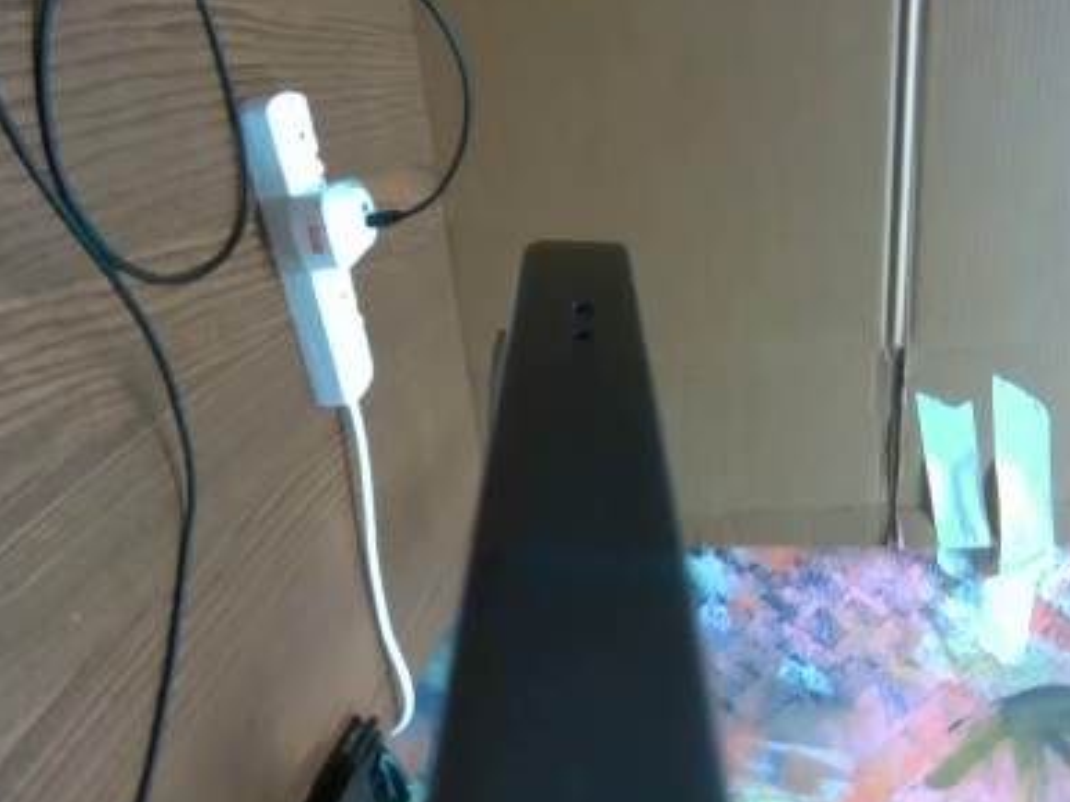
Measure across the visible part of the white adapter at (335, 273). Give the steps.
Actual size: about 20.4 cm
Edge pixels: (282, 91), (369, 385)
Size in the image = sqrt((369 - 282)^2 + (385 - 91)^2) = 307 px
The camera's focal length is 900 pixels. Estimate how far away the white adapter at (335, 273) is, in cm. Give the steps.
Distance = focal length * actual size / size in the image = 900 * 20.4 / 307 = 59.8 cm
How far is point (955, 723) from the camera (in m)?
1.042
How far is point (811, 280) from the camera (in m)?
0.866
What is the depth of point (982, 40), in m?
0.761
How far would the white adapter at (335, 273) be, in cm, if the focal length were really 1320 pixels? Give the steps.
Distance = focal length * actual size / size in the image = 1320 * 20.4 / 307 = 87.7 cm
